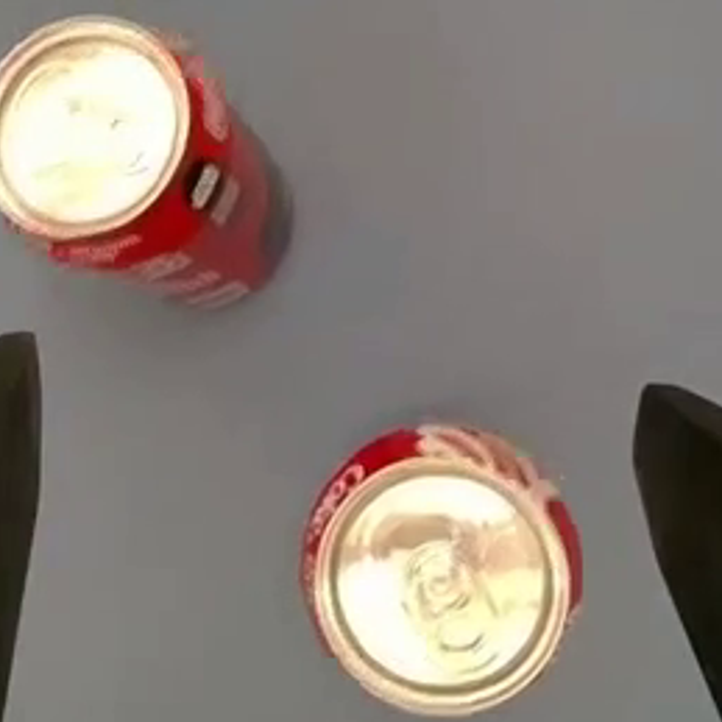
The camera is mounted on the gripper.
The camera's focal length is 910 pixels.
> Looking at this photo, what's the depth of the upright red can, in centimetres?
19.0 centimetres.
> To grasp the upright red can, what opening width is needed, in centimetres?
5.9 centimetres.
